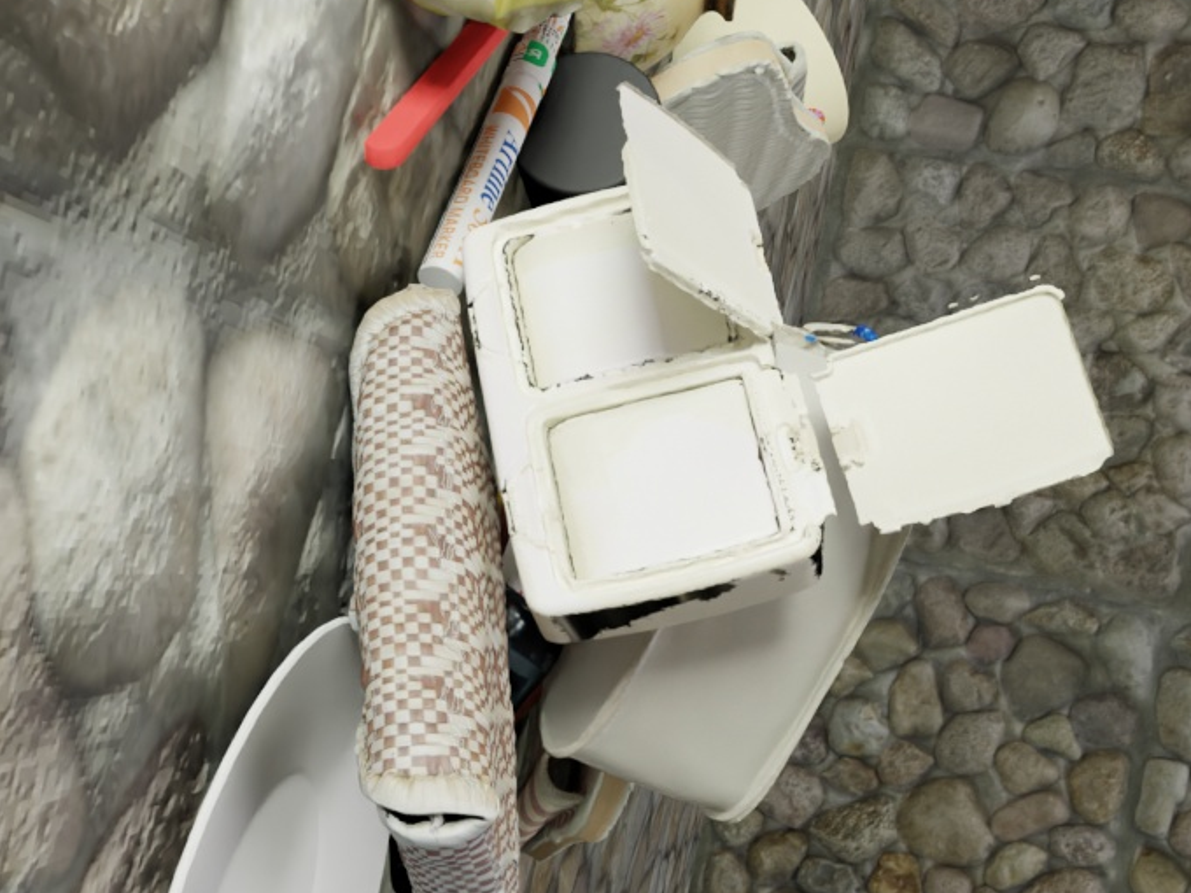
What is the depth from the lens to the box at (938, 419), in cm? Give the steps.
Opposite edges: (496, 481), (1062, 292)
Physical size parallel to the image plane ≈ 17.8 cm
Size in pixels = √((1062 − 496)² + (481 − 292)²) = 597 px
Focal length ≈ 1610 px
Distance from the camera = focal length × physical size / size in pixels = 1610 × 17.8 / 597 = 48.0 cm
